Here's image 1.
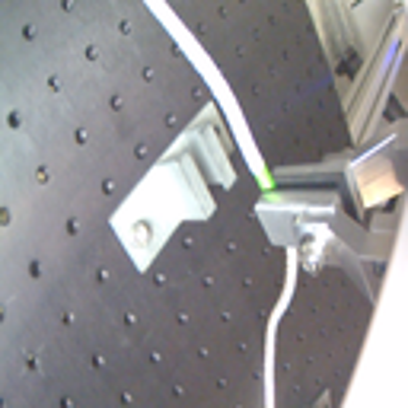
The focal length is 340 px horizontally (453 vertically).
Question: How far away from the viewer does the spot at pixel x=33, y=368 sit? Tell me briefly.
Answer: 14.9 centimeters or so.

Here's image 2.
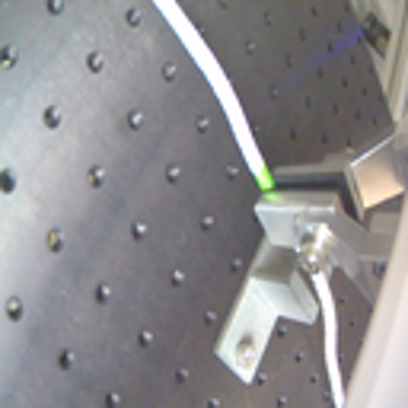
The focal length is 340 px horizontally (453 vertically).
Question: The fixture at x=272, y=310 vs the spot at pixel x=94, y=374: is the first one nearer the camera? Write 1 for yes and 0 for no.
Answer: 0

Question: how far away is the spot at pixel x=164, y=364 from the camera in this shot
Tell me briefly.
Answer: 14.2 centimeters, roughly.

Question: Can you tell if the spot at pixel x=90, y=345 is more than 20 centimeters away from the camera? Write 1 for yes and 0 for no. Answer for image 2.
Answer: 0

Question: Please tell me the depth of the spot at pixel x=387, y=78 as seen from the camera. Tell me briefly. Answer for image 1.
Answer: Depth: 43.7 centimeters.

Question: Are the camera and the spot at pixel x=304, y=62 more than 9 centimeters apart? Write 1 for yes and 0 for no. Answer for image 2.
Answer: 1

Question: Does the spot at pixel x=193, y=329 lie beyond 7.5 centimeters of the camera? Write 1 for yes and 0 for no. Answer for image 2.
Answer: 1

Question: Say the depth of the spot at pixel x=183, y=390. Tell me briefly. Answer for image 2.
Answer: Roughly 14.7 centimeters.

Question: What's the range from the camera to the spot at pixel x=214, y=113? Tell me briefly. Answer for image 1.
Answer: Depth: 21.1 centimeters.

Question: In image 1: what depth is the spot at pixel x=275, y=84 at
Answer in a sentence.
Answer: The depth is 25.2 centimeters.

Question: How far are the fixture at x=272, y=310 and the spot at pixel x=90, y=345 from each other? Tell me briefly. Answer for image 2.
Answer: Approximately 9.9 centimeters.

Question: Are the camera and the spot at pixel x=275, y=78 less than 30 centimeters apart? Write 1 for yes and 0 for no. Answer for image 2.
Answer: 1

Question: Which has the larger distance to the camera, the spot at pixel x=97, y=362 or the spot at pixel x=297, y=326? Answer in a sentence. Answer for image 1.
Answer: The farther one is the spot at pixel x=297, y=326.

